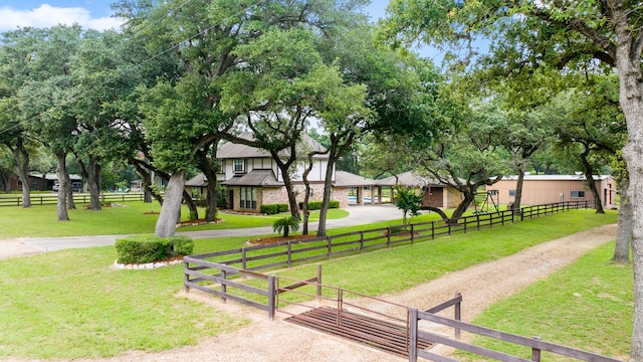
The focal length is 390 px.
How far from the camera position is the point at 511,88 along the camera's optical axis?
467 inches

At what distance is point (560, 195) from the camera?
4138cm

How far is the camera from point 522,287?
10.9 metres

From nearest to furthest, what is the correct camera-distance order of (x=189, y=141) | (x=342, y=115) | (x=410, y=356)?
1. (x=410, y=356)
2. (x=342, y=115)
3. (x=189, y=141)

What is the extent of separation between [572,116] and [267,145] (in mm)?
13614

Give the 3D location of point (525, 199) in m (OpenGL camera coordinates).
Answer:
(23.11, -2.10, -43.62)

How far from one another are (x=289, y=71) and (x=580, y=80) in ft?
30.2

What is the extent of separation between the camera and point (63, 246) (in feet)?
52.6

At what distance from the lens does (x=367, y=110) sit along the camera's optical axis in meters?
13.2

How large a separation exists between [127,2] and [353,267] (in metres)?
14.3

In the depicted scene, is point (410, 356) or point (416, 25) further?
point (416, 25)

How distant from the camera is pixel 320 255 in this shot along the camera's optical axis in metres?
14.4

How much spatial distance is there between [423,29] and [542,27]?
2.94 metres

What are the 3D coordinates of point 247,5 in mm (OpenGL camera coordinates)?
(-2565, 6089, -13406)

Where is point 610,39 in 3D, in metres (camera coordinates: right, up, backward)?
(5.69, 2.78, -7.61)

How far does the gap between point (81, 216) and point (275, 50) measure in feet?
75.7

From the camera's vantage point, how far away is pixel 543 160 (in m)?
54.7

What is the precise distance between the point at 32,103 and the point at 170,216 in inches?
467

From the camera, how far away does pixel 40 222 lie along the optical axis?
2381 cm

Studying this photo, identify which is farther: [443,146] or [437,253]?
[443,146]

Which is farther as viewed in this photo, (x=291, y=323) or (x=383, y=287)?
(x=383, y=287)

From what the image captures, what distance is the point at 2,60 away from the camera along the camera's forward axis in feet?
78.8

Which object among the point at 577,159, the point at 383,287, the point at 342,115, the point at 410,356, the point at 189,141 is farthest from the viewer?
the point at 577,159
